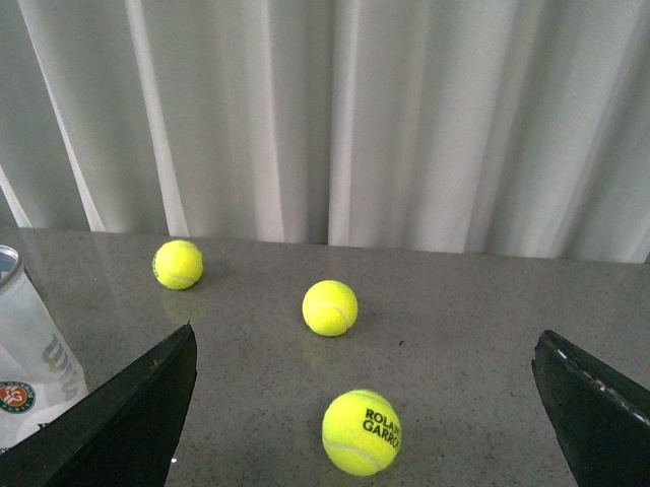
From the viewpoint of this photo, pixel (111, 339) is 489 millimeters away.
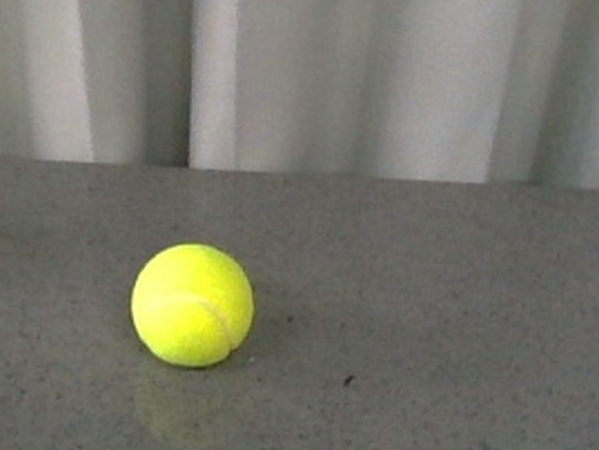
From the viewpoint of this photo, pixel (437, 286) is 592 millimeters away.
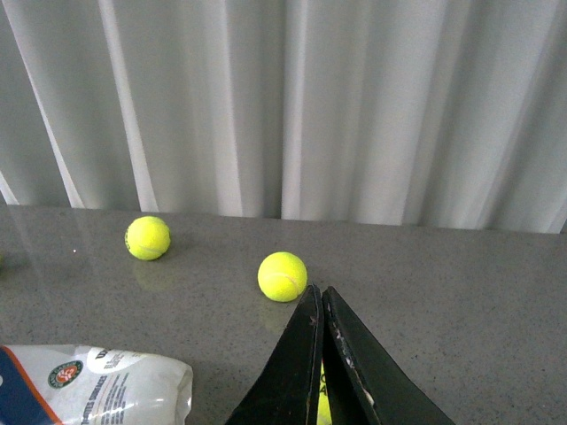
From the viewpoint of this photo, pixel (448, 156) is 641 millimeters away.
